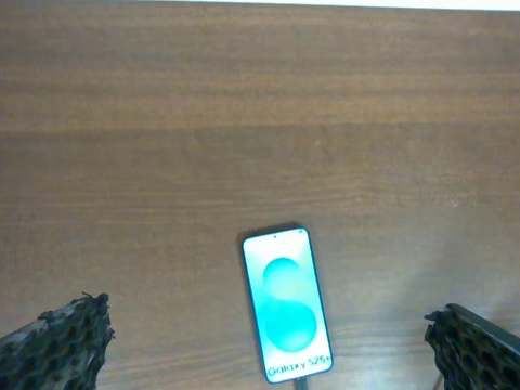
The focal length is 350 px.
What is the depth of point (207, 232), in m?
0.385
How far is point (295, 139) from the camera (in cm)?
40.7
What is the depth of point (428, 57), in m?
0.440
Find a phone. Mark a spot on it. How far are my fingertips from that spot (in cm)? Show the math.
Where the fingertips would meet: pixel (273, 320), depth ≈ 9.5 cm
Phone: pixel (277, 249), depth ≈ 38.4 cm
Ahead = object depth - fingertip depth = 38.4 - 9.5 = 28.9 cm
Right of the fingertips ≈ 0.2 cm
Down from the fingertips ≈ 2.5 cm
Distance = √(ahead² + right² + down²) = √(28.9² + 0.2² + 2.5²) = 29.0 cm
